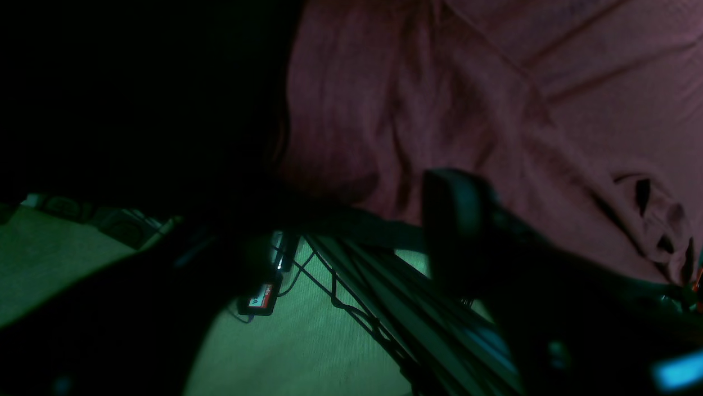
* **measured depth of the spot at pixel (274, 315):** 99 centimeters
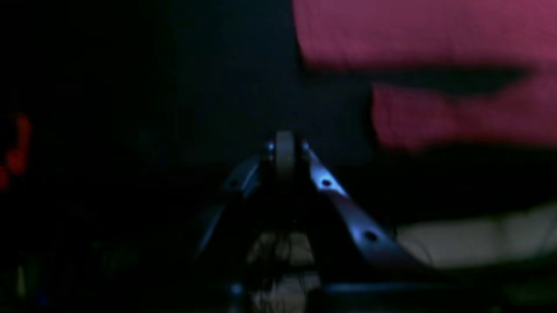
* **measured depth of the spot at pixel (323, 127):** 23 centimeters
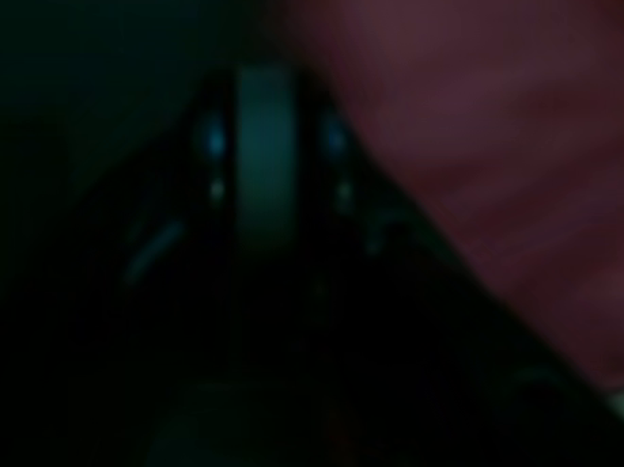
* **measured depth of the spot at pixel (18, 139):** 18 centimeters
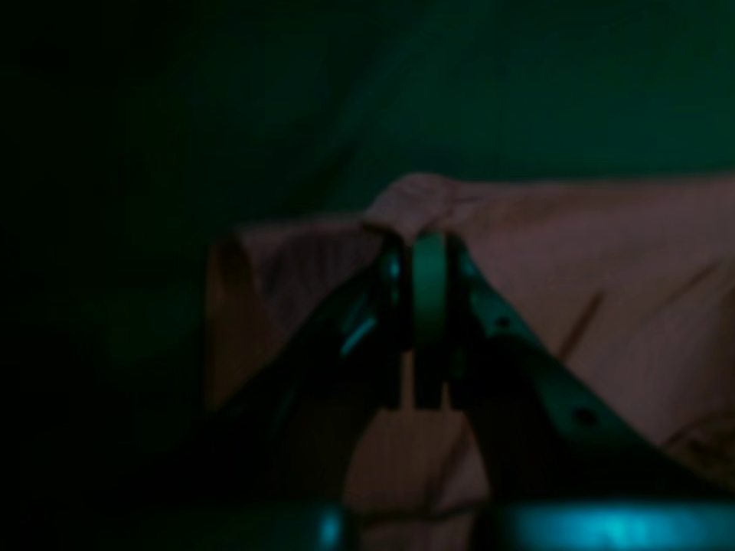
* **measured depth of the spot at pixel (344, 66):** 20 centimeters
